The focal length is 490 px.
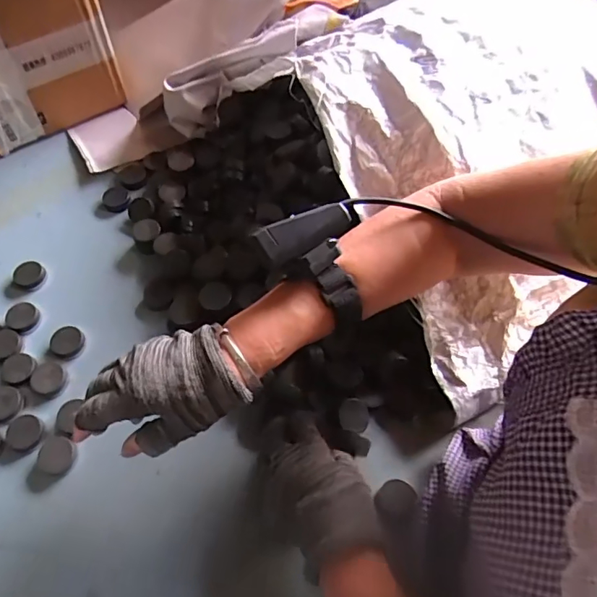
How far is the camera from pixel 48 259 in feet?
1.821

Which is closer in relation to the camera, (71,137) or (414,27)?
(414,27)

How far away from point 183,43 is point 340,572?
67.2 cm

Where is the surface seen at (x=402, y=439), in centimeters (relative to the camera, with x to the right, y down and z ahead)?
(9.5, 13.2, 46.6)

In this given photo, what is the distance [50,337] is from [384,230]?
0.360 m

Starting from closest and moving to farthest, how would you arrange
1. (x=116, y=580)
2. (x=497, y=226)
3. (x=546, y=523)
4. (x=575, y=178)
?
(x=546, y=523), (x=575, y=178), (x=497, y=226), (x=116, y=580)

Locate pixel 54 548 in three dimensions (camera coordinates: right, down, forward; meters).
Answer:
(-0.209, 0.213, 0.401)

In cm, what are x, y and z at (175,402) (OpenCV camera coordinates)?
(-8.6, 7.2, 33.0)

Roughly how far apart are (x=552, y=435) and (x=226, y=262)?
34.7 centimetres

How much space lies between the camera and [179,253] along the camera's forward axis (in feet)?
1.747

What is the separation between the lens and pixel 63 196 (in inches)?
23.83

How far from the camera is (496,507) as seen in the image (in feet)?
0.943

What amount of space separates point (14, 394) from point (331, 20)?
0.560 metres

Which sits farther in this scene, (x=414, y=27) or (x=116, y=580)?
(x=414, y=27)

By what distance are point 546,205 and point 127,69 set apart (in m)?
0.616

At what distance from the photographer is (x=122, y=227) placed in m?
0.587

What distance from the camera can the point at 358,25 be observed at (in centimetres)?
60.1

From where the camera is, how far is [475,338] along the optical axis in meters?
0.468

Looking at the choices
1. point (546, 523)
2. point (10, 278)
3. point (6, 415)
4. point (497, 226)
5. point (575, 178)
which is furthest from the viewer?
point (10, 278)

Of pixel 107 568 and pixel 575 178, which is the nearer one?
pixel 575 178

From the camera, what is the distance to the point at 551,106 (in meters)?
0.506

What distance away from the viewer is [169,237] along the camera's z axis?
55.4cm

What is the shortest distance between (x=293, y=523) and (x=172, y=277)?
28.1cm
